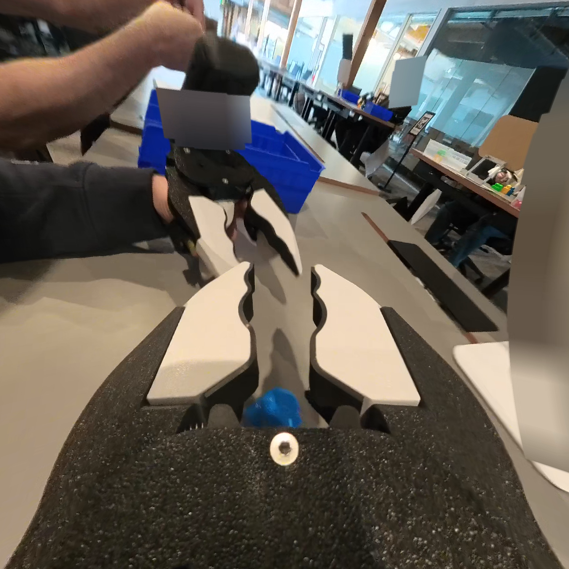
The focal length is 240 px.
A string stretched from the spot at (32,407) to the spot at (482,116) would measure 5.44 meters.
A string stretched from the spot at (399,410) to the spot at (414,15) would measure 7.37 meters.
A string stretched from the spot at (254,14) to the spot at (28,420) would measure 7.30 meters.
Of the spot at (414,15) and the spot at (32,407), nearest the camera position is the spot at (32,407).
